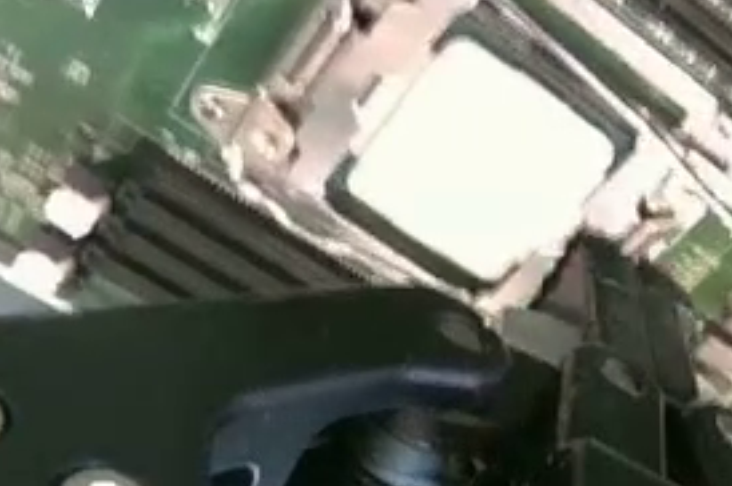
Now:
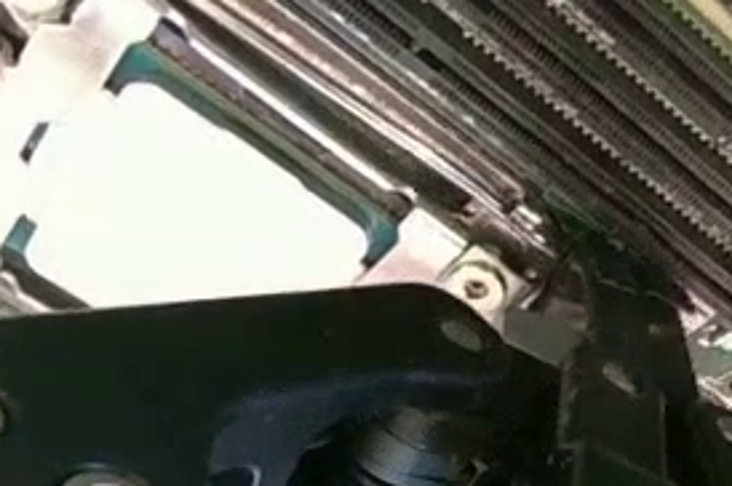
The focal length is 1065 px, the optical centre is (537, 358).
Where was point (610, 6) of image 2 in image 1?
out of view
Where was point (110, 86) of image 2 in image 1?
[435, 45]
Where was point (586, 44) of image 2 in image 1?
out of view
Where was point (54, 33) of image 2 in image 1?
[399, 7]
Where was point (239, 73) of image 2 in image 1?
[530, 30]
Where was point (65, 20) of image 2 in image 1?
out of view
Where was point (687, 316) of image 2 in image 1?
out of view
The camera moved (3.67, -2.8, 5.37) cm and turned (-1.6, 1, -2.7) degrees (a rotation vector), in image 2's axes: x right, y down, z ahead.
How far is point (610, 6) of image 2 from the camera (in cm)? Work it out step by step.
In image 1: out of view, so can't triangulate
Depth by eye ~ 12.6 cm
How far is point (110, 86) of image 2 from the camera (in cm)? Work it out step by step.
In image 1: (435, 45)
Lens distortion: small
With the camera's turn undone = (435, 45) rotated by (1.6, -1, 2.7) degrees = (431, 7)
Shift in x = 431 - 110 = 321 px
Pixels from centre = 431 - 537 = -106 px
Depth = (focal length * move right - pixels from centre * move ahead) / shift = (1065 * 3.67 - (-106) * 5.37) / 321 = (3908.55 - (-569.22)) / 321 = 4477.77 / 321 = 13.9 cm
